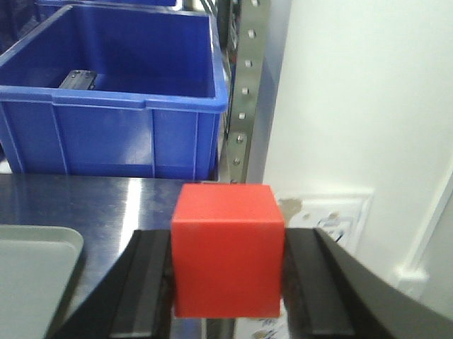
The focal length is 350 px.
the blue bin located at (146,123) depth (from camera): 0.51 m.
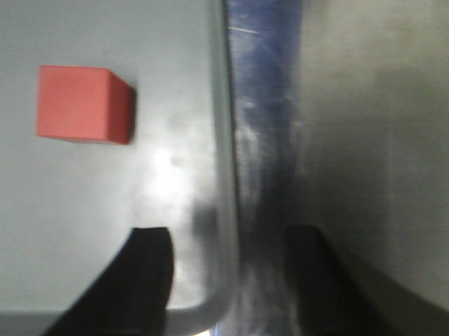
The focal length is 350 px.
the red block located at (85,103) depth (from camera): 0.17 m.
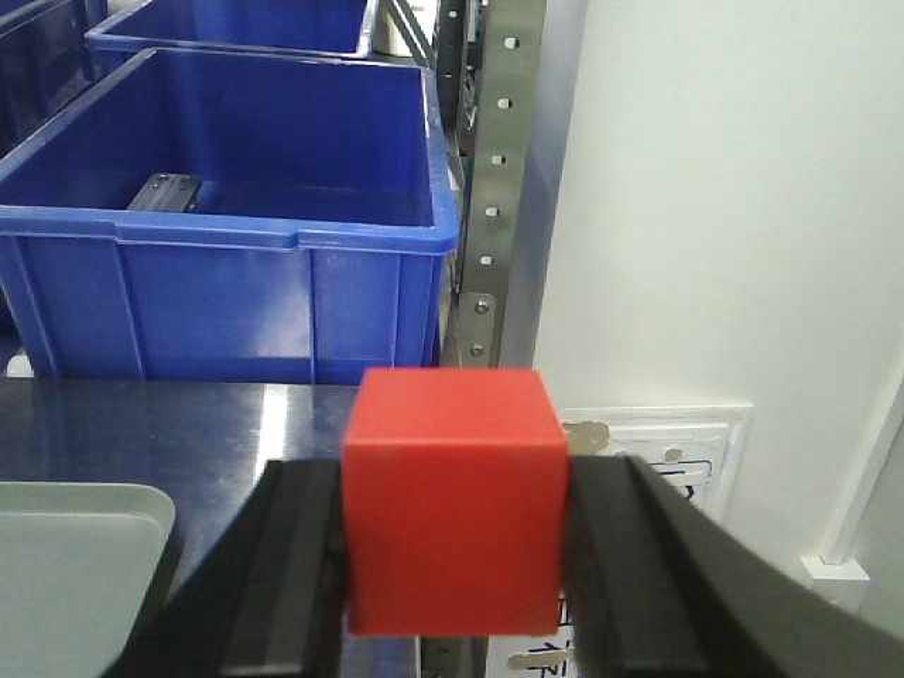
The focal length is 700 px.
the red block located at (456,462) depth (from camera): 0.10 m.
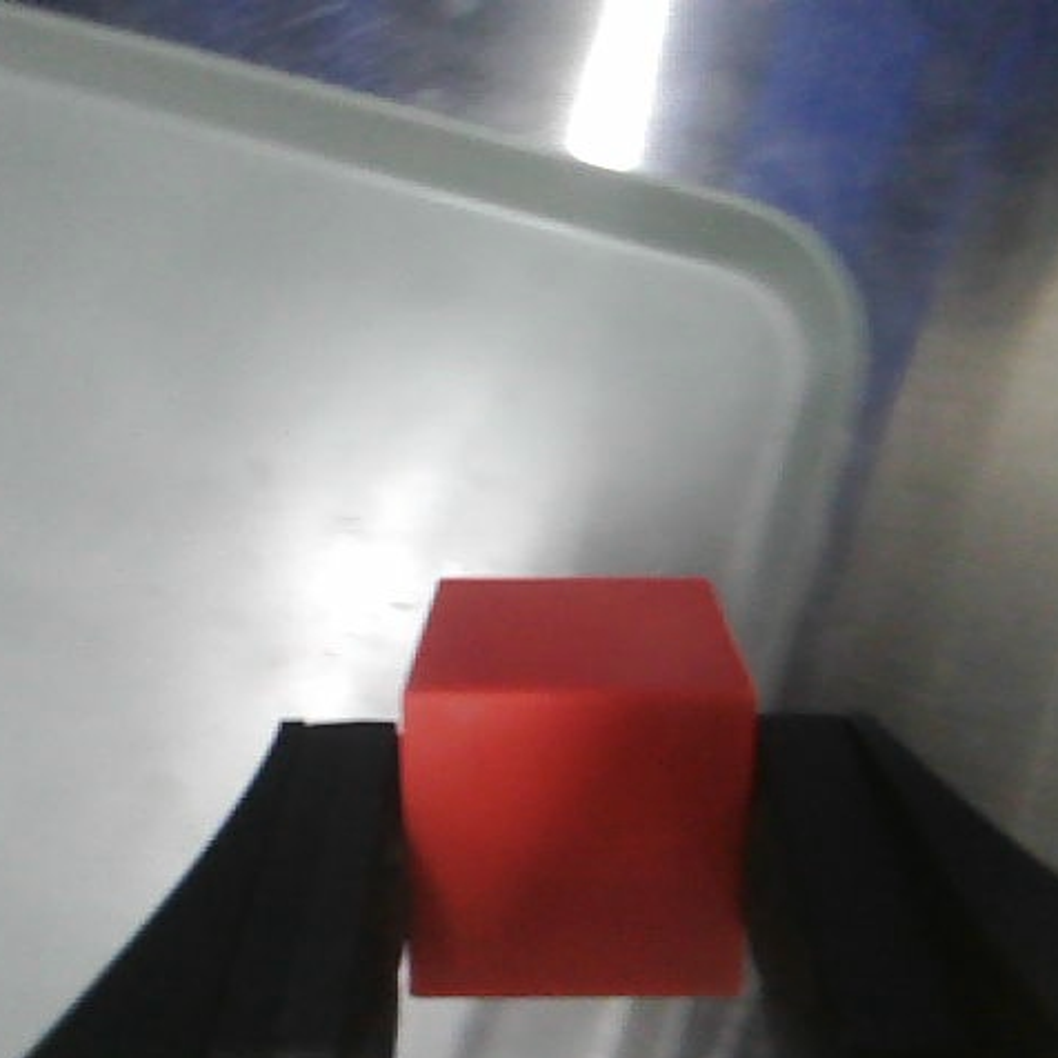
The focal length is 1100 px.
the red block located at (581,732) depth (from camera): 0.10 m.
